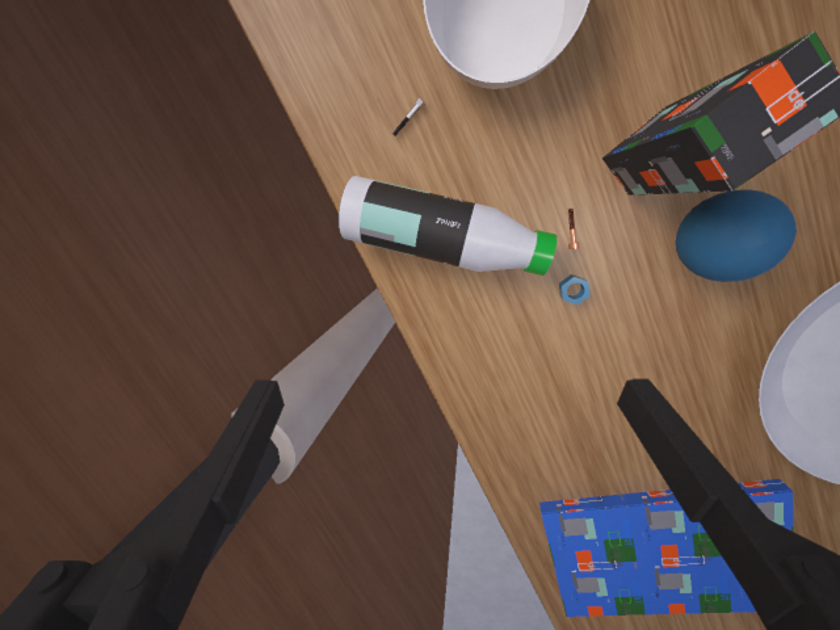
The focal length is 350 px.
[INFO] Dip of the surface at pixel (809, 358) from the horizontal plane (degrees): 0
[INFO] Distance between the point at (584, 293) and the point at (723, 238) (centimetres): 8.5
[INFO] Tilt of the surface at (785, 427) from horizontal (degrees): 31
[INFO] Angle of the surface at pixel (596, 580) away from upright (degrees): 90
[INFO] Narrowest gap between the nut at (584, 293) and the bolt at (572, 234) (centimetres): 2.0
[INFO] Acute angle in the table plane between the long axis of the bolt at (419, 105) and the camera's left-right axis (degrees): 45
